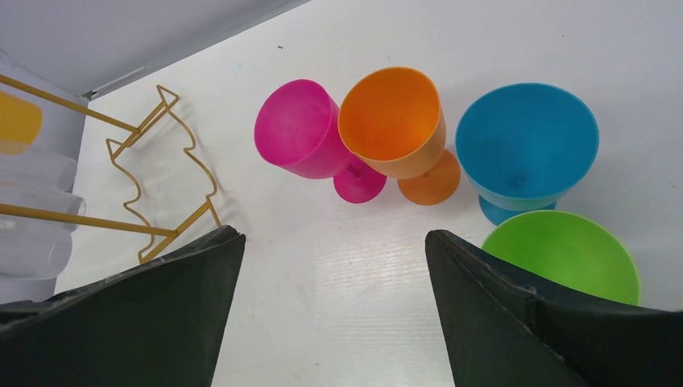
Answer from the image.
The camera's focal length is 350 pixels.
**Question:** How far must I translate sideways so my jaws align with the orange goblet at pixel (392, 124), in mm?
**Answer:** Right 54mm.

**Question:** The distance from the gripper fingertips to the pink goblet at pixel (297, 139) is what, in mm?
**Answer:** 230mm.

**Question:** Ignoring left-right and up-down, how far ahead of the fingers along the gripper's pointing direction is the orange goblet at pixel (392, 124), in mm?
**Answer:** 183mm.

